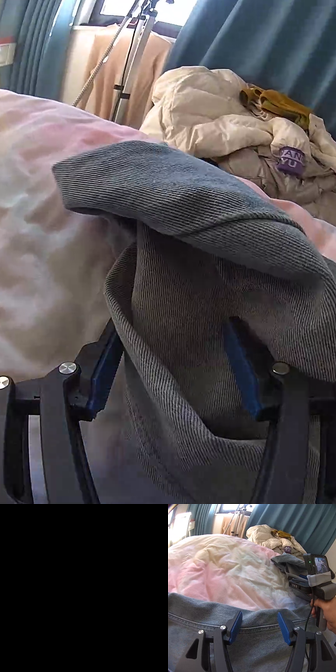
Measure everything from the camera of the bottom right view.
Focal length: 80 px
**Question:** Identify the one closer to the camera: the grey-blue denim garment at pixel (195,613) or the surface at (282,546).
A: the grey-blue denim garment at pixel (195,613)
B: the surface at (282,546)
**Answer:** A

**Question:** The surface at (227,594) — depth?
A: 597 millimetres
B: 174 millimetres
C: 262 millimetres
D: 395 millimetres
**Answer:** B

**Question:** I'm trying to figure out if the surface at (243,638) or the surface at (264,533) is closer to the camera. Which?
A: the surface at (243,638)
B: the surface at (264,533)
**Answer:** A

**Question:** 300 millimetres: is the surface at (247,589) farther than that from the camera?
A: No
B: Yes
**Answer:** A

